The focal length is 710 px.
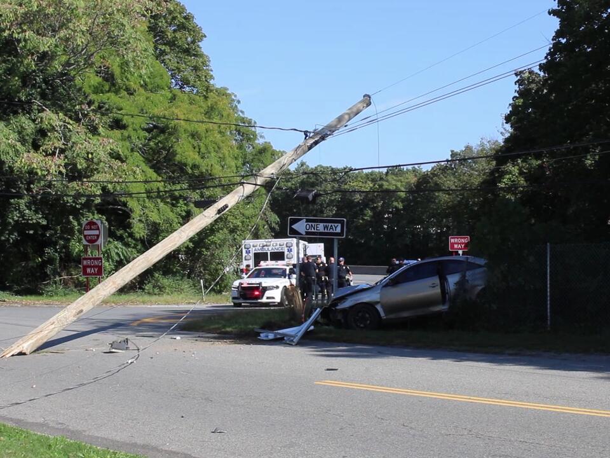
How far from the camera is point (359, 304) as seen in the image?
53.3 ft

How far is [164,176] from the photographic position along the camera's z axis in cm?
3444

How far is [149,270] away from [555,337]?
84.1 ft

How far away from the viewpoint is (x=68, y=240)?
105 ft

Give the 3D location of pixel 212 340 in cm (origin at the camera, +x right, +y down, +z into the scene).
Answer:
(-200, 241, 1533)

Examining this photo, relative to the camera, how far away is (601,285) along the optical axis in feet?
47.7

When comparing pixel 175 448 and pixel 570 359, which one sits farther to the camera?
pixel 570 359

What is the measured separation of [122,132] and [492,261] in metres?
21.1

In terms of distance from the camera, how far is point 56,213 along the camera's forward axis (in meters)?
31.0

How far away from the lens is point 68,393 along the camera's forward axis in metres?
9.80

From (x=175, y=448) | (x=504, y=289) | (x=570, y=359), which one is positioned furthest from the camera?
(x=504, y=289)

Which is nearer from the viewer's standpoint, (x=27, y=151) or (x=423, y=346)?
(x=423, y=346)

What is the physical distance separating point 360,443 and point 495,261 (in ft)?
30.4

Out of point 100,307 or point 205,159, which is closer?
point 100,307

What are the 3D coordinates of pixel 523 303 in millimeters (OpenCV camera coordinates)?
(4668, 1592, 15094)

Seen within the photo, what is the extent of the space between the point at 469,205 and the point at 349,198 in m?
33.7

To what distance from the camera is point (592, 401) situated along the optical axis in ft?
27.7

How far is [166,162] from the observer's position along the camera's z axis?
34.5 m

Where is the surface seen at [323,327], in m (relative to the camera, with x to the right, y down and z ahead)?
(0.43, 2.27, 16.30)

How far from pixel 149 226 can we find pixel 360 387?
26.5 meters

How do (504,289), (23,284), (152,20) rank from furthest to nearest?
(152,20), (23,284), (504,289)

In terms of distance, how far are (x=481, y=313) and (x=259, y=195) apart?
2883 centimetres

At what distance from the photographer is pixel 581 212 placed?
22.2 metres
